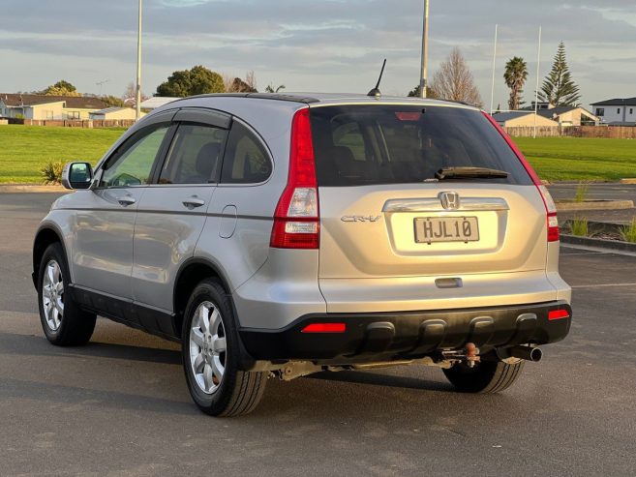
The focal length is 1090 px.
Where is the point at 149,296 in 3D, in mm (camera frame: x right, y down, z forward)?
(-1054, 363, 6805)

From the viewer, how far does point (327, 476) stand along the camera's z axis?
5016 mm

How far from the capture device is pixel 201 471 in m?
5.08

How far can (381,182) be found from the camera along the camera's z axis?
5.70 meters

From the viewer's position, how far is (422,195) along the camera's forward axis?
224 inches

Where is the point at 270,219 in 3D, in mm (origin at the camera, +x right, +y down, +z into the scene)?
(-244, -100, 5602)

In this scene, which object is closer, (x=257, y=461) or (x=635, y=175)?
(x=257, y=461)

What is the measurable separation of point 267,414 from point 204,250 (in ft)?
3.34

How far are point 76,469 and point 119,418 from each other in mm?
1011

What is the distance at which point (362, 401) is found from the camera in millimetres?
6598

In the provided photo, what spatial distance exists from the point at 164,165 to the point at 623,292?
21.0 feet

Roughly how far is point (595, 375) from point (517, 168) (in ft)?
6.41

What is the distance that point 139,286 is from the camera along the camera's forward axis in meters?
6.93

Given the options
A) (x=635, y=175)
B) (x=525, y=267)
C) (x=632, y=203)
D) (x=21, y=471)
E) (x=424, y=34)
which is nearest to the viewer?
(x=21, y=471)

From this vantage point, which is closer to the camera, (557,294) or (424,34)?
(557,294)

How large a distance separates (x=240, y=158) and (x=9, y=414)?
76.4 inches

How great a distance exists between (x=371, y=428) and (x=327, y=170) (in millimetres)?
1437

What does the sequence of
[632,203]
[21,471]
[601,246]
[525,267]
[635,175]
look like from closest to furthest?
[21,471] → [525,267] → [601,246] → [632,203] → [635,175]

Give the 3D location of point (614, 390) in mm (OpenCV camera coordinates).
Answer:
(1894, 972, 6957)

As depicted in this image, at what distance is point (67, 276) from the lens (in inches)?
317

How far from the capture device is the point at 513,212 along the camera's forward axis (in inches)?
235

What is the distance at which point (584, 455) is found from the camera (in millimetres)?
5457

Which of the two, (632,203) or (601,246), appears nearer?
(601,246)
